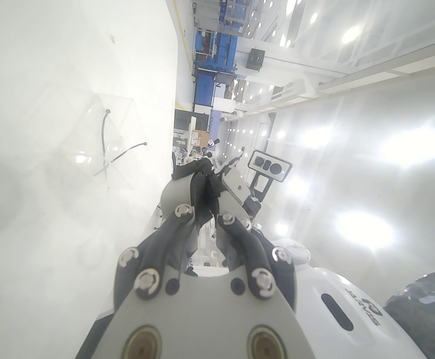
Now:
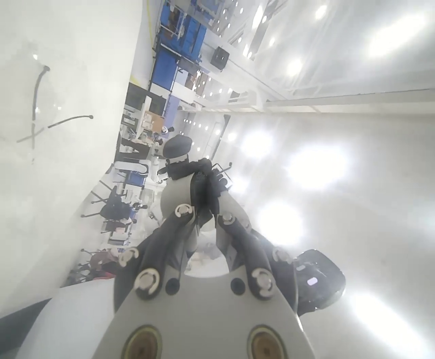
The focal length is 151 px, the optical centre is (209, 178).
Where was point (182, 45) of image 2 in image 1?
[216, 61]
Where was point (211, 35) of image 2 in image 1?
[243, 41]
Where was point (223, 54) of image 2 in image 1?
[258, 54]
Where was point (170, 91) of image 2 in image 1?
[211, 107]
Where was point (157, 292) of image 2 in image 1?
on the gripper
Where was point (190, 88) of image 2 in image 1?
[229, 98]
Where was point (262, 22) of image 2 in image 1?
[298, 3]
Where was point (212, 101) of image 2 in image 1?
[253, 104]
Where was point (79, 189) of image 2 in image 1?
[145, 208]
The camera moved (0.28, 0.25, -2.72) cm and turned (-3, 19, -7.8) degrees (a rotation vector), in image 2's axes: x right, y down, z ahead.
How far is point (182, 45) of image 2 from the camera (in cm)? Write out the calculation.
Match in image 1: (216, 61)
Lens distortion: small
Corrected for the turn = (216, 61) rotated by (3, -19, 7.8) degrees = (182, 44)
Parallax in y = 44 - 45 = -1 px, too small to triangulate
Depth ≈ 436.6 cm
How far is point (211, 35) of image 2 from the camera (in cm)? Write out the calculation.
Match in image 1: (243, 41)
Lens distortion: small
Corrected for the turn = (243, 41) rotated by (3, -19, 7.8) degrees = (212, 34)
Parallax in x = 212 - 211 = 1 px, too small to triangulate
Depth ≈ 423.6 cm
